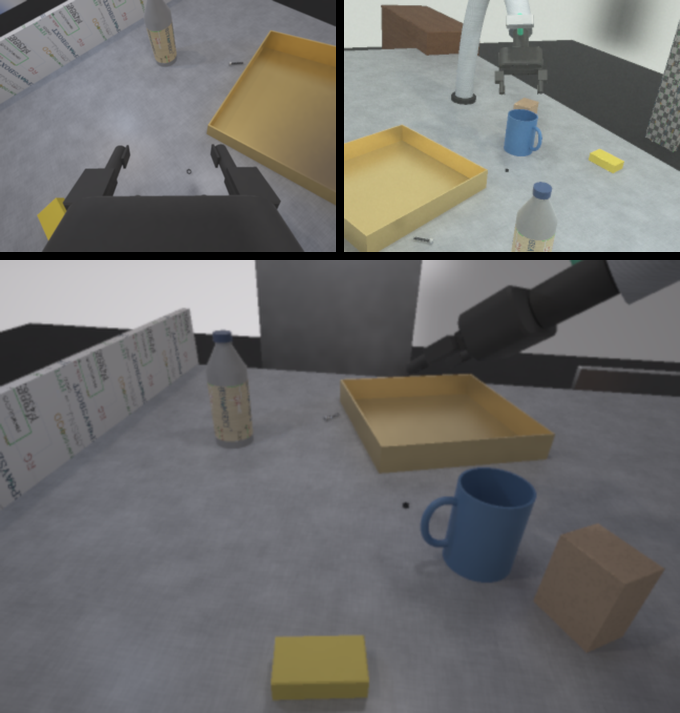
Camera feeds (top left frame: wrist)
[INFO] L/R of the bottle seen at (160,32) w.r.t. gripper: left
[INFO] fingertip-to-block seen at (52,215) distance (centimetres): 34.0
[INFO] the bolt seen at (235,63) left-right relation to gripper: right
